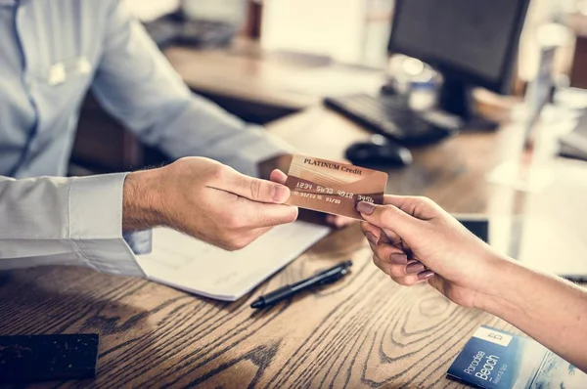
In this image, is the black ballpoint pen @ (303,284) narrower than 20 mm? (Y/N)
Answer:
Y
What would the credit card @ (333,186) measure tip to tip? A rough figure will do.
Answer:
94 mm
